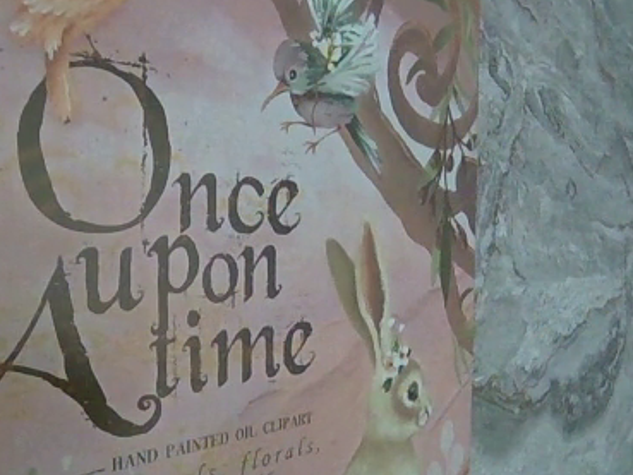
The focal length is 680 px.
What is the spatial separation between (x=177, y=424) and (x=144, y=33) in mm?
65

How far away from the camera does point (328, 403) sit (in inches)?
5.53

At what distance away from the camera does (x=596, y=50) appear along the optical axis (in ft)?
1.468

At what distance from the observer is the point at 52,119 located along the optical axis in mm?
96

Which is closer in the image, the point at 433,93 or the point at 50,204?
the point at 50,204

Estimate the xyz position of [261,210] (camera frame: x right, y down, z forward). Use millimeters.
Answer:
(-10, -5, 126)

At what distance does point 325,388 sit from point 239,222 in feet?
0.136

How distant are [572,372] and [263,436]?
351 millimetres

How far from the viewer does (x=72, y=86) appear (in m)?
0.098

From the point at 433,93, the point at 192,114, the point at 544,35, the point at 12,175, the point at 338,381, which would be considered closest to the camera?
the point at 12,175

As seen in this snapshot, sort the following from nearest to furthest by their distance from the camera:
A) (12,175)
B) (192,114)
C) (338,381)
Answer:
1. (12,175)
2. (192,114)
3. (338,381)

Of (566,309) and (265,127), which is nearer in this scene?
(265,127)

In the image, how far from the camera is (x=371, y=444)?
15.1cm

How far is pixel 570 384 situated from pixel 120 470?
38.2cm

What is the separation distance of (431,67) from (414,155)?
2.2 centimetres

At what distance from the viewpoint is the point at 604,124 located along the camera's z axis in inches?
18.08

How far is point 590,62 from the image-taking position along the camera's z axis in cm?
44.1

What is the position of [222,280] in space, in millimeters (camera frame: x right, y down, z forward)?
(-17, 8, 119)

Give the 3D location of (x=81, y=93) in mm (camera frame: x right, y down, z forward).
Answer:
(-35, -22, 99)

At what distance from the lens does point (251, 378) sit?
124mm

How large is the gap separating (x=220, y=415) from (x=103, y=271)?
0.036 meters

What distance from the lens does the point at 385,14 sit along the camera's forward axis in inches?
6.00

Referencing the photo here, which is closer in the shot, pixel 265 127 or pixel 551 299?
pixel 265 127
